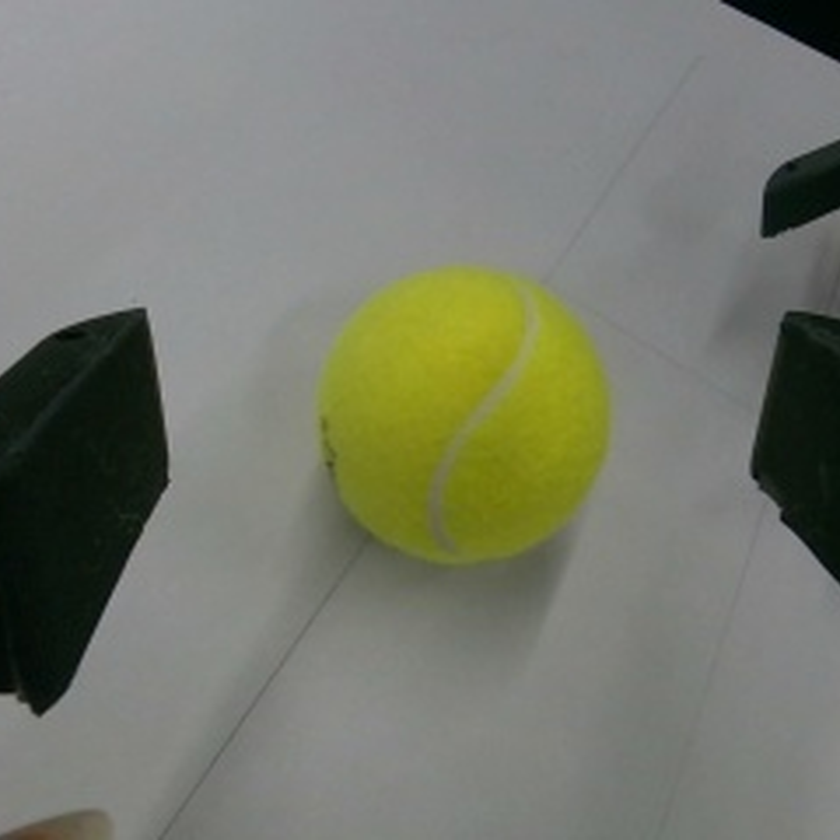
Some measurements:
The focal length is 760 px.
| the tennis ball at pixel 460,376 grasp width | 6.0 cm |
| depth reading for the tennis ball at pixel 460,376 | 14.6 cm |
